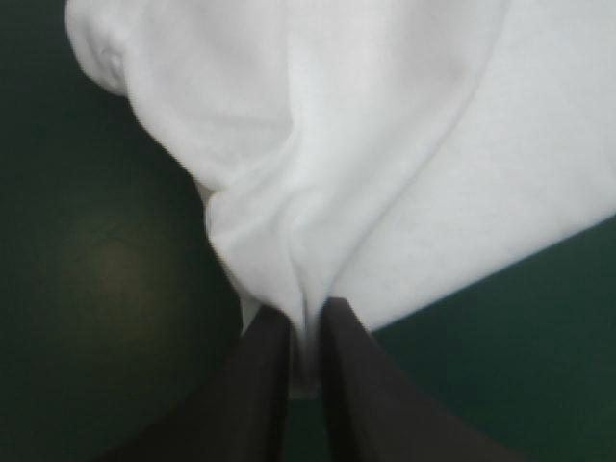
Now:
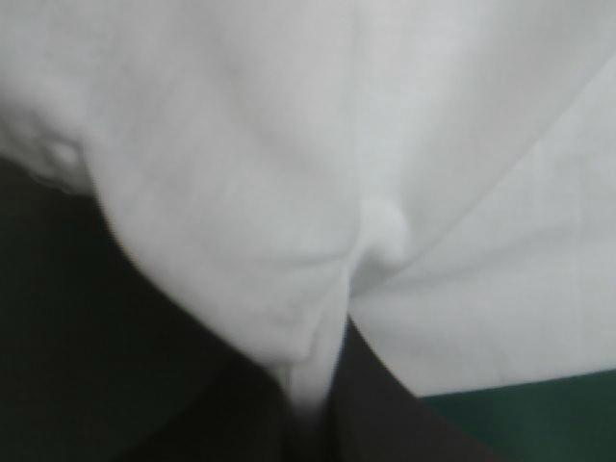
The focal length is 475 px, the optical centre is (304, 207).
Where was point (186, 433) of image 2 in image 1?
on the gripper
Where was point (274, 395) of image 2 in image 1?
on the gripper
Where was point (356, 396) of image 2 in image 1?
on the gripper
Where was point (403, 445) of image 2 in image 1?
on the gripper
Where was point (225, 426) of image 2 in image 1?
on the gripper
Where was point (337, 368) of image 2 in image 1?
on the gripper
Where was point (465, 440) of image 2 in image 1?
on the gripper
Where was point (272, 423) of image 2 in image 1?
on the gripper
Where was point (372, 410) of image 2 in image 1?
on the gripper
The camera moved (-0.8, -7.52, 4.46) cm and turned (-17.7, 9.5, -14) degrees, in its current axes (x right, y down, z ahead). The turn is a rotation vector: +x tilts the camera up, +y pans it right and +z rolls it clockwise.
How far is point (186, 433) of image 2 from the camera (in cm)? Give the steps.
Match in image 1: it moves with the camera, so can't triangulate
Depth by eye ~ 6.4 cm
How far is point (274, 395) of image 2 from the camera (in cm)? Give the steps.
Match in image 1: it moves with the camera, so can't triangulate
Depth by eye ~ 7.6 cm
